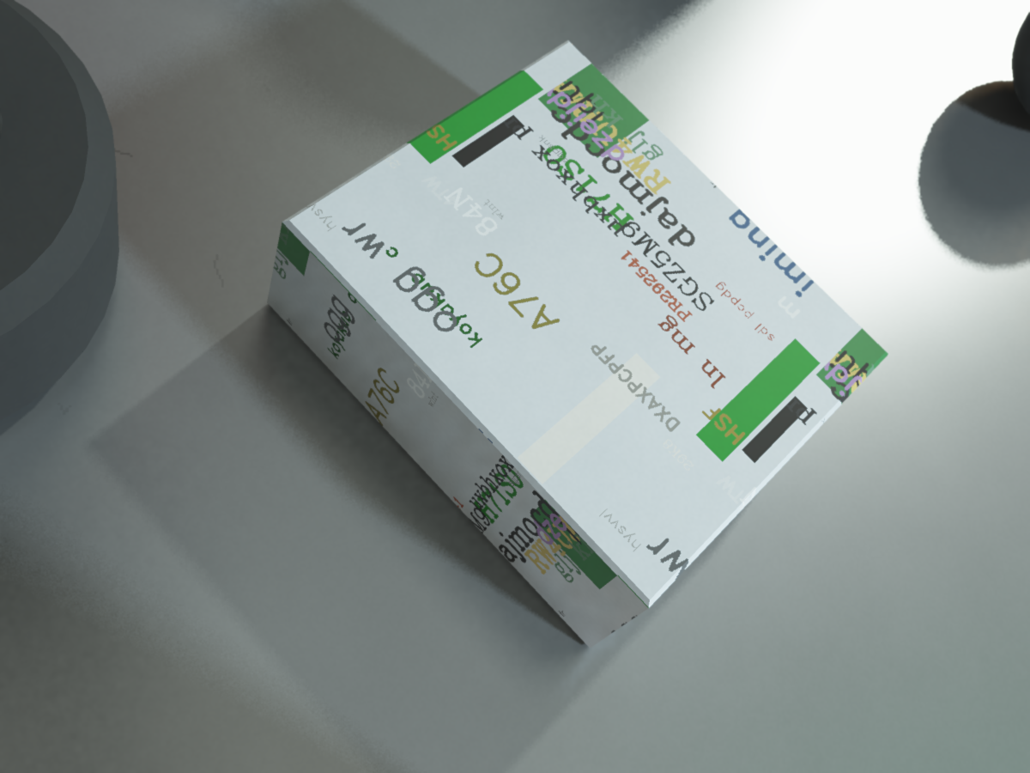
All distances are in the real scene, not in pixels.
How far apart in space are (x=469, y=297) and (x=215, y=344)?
0.164ft

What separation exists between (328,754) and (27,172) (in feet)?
0.337

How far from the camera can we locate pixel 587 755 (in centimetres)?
19.8

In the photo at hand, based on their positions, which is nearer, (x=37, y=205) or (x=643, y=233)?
(x=37, y=205)

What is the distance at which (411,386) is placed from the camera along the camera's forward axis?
0.195 meters

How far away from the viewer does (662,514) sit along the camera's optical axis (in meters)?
0.189

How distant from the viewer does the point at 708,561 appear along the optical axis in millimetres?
221

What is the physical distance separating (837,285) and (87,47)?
0.166 m

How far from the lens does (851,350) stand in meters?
0.214

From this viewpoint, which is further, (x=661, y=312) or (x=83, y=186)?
(x=661, y=312)

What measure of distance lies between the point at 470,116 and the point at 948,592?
0.438ft

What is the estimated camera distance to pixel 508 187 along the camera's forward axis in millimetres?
208

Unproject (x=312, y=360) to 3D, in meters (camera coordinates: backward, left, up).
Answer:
(-0.216, 0.038, 0.005)

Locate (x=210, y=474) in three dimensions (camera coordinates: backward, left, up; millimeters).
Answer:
(-201, 53, -15)

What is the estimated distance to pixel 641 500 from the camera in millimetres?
189

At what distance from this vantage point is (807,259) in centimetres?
26.0

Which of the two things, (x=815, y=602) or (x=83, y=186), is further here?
(x=815, y=602)
